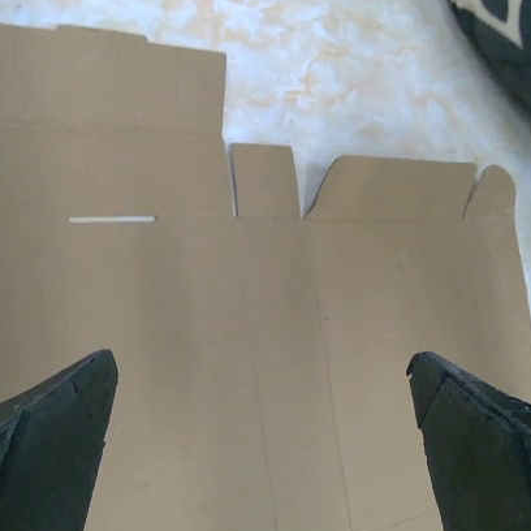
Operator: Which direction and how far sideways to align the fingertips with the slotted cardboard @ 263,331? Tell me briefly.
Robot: Approximately 0.4 centimeters to the left.
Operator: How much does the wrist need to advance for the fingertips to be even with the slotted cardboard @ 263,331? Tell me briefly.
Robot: I'd say 14.7 centimeters.
